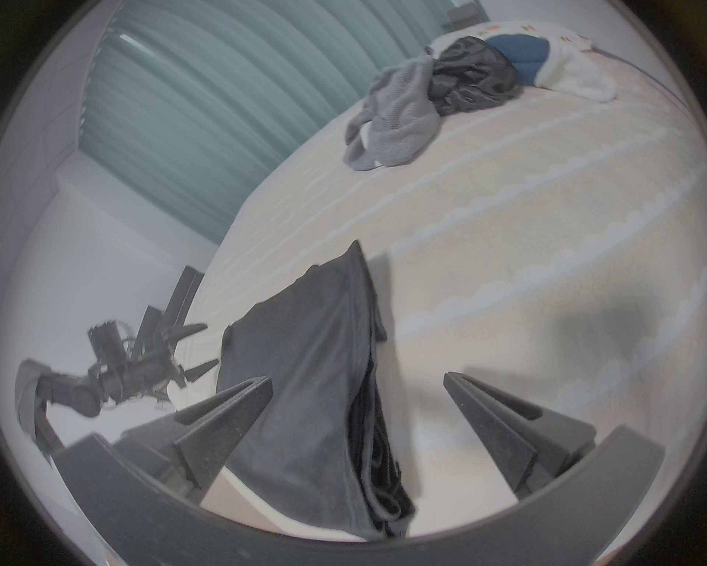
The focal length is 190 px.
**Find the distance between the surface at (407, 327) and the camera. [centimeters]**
13.7 centimetres.

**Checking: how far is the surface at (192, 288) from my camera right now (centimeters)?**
189.2 centimetres.

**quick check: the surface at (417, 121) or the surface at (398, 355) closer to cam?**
The surface at (398, 355).

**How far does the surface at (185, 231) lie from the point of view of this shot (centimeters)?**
188.8 centimetres.

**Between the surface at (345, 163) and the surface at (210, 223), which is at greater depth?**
The surface at (210, 223).

